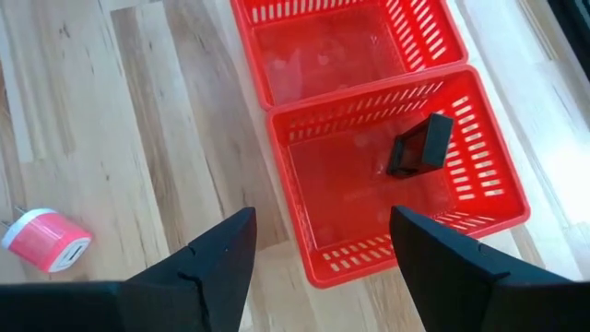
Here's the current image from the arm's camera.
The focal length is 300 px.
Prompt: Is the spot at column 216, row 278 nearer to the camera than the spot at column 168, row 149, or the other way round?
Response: It's the spot at column 216, row 278.

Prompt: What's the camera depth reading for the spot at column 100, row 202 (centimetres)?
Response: Around 22.5 cm.

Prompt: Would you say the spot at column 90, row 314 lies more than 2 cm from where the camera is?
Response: yes

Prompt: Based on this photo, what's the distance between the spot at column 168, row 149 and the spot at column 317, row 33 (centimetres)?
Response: They're about 16.4 cm apart.

